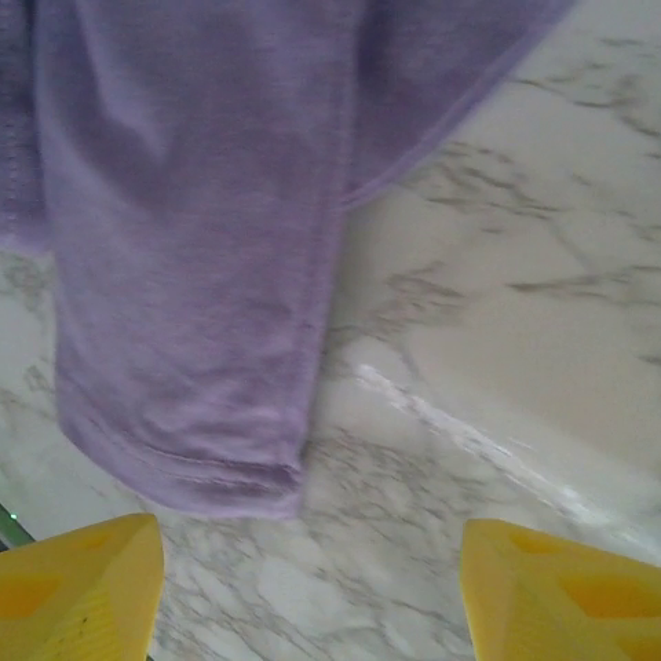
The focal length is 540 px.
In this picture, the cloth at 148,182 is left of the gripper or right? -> left
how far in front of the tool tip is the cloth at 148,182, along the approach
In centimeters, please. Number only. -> 5.8
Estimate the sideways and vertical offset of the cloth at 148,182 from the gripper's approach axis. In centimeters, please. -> 3.8 left; 5.2 up
